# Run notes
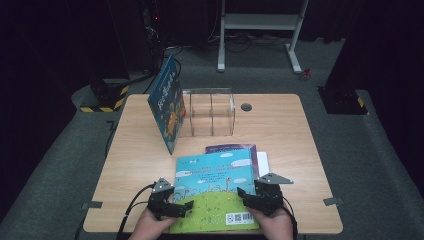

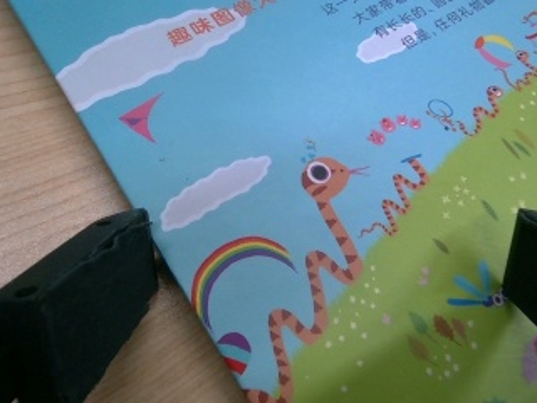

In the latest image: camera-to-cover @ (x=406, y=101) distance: 10.3 centimeters
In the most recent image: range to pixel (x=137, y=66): 10.3 centimeters
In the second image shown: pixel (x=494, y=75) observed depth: 10.9 centimeters
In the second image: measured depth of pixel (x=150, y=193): 9.1 centimeters
